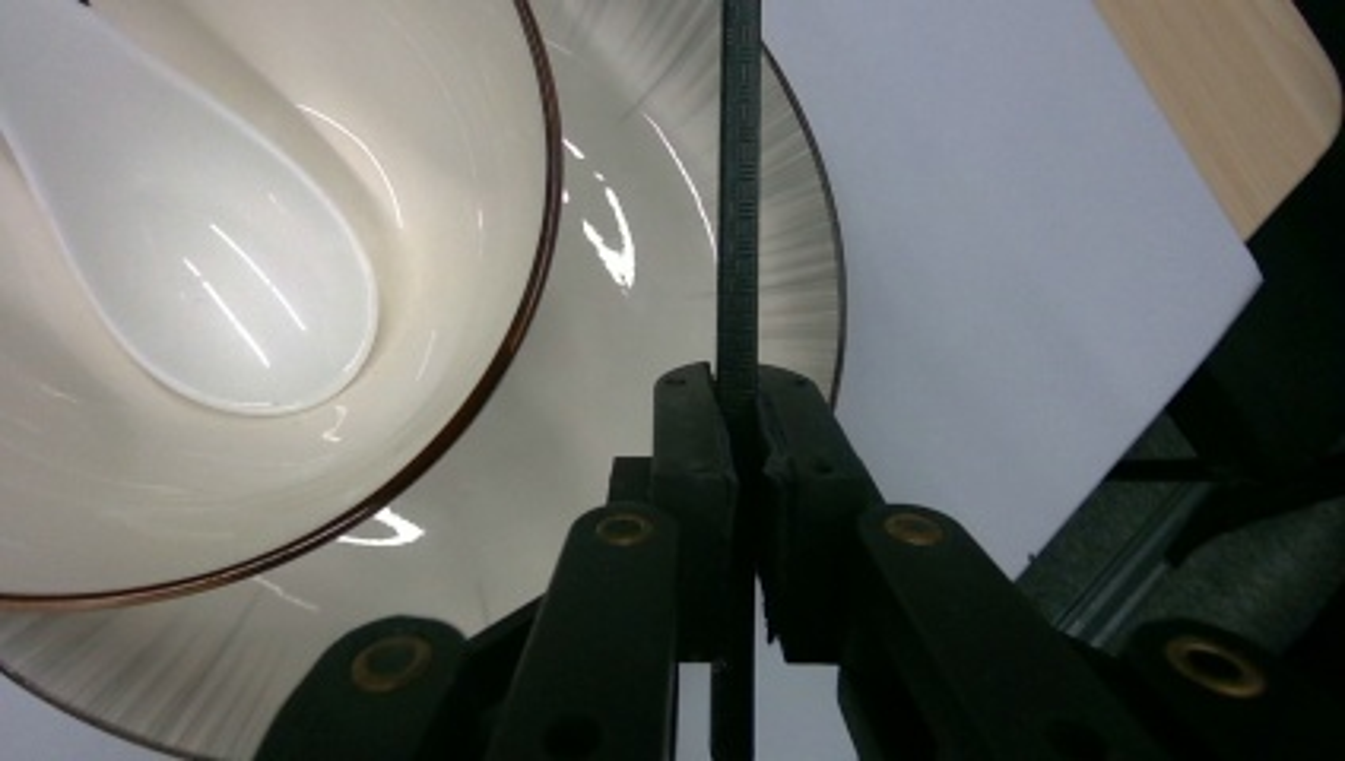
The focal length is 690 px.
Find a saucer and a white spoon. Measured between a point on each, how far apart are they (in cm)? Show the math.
Saucer: at (601, 363), depth ≈ 16.1 cm
White spoon: at (204, 271), depth ≈ 12.2 cm
Offset across the image ≈ 6.9 cm
Depth offset = 16.1 - 12.2 = 3.9 cm
Distance = sqrt(offset across the image^2 + depth offset^2) = sqrt(6.9^2 + 3.9^2) = 7.9 cm
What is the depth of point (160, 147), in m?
0.113
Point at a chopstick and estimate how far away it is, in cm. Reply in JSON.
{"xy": [737, 191], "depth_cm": 8.6}
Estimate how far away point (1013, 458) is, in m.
0.195
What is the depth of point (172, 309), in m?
0.122
